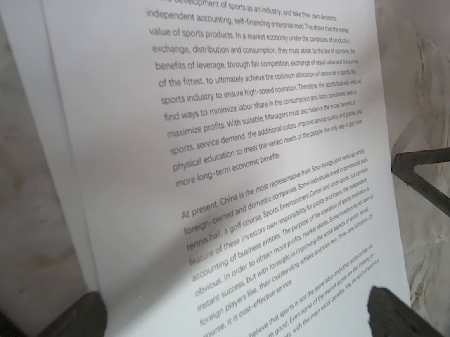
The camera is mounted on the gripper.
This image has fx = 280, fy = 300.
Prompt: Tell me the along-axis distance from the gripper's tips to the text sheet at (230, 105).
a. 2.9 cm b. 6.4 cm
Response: b.

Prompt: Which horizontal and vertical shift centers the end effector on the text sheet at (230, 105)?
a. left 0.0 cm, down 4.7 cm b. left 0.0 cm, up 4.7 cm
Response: b.

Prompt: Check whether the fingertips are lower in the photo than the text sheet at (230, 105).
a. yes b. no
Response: a.

